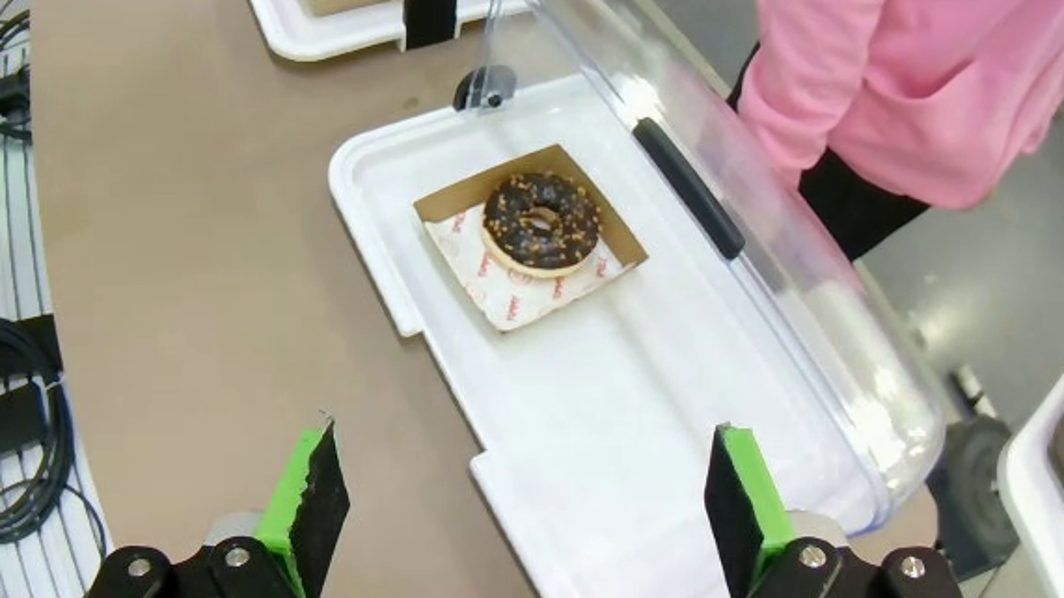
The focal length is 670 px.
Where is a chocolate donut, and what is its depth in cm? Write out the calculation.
Position in the image: (541, 222)
Endpoints: (483, 225), (599, 225)
Span in the image = 599 - 483 = 116 px
Physical span ≈ 9.1 cm
Distance = focal length * physical span / span in the image = 670 * 9.1 / 116 = 52.6 cm
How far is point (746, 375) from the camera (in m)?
0.520
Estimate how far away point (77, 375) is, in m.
0.431
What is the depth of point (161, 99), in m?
0.567
